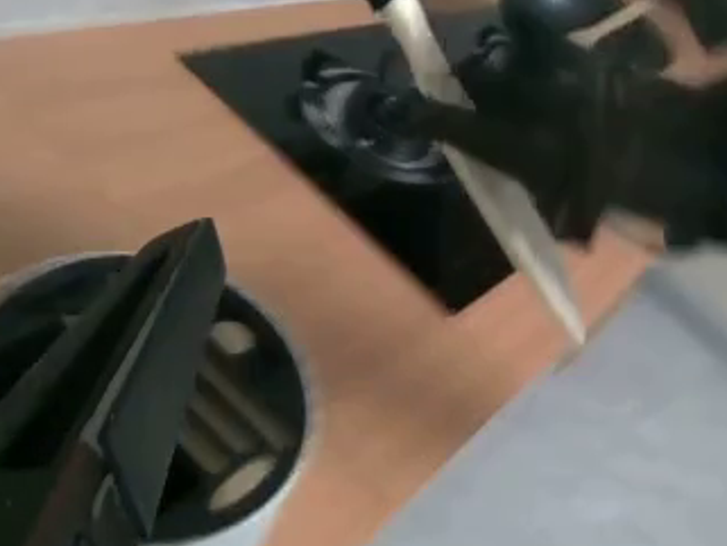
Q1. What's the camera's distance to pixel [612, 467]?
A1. 1784 millimetres

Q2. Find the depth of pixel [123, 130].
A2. 683 millimetres

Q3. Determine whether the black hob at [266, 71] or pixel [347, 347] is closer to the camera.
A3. pixel [347, 347]

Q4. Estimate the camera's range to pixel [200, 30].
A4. 840 millimetres

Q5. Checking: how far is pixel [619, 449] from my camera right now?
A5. 1835 millimetres

